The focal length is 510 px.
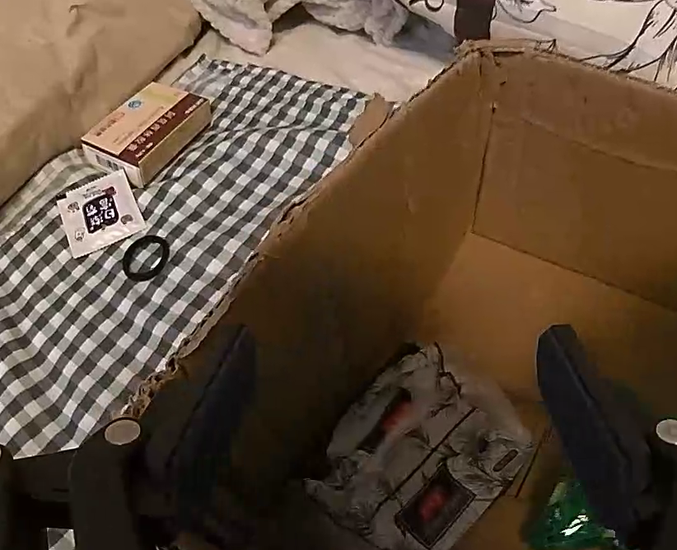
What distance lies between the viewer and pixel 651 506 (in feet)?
0.194

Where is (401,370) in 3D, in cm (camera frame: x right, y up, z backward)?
(3.1, -4.9, -25.2)

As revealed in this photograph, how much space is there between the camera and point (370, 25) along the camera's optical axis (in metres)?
0.539

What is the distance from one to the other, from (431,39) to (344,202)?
1.419ft

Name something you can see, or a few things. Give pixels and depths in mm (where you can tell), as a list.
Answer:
- white sachet (98, 218): 373 mm
- black ring (146, 255)
- open cardboard box (415, 165): 232 mm
- beige pillow (28, 81): 373 mm
- grey floral packet (423, 468): 228 mm
- medicine box (147, 131): 409 mm

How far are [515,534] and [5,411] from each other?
0.305m

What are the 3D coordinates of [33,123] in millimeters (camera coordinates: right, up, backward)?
(-266, 118, -365)

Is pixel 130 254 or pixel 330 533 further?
pixel 130 254

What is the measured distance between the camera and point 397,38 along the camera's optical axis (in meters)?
0.546

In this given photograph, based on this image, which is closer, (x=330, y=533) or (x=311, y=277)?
(x=311, y=277)

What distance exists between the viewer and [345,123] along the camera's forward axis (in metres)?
0.437

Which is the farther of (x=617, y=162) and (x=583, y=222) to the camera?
(x=583, y=222)

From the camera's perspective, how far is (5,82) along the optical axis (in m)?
0.361

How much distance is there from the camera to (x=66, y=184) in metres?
0.389

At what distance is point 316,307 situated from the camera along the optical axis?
0.199m

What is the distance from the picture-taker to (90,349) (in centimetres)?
31.1

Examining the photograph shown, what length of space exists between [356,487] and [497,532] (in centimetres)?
7.7

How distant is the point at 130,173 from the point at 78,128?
0.084 meters
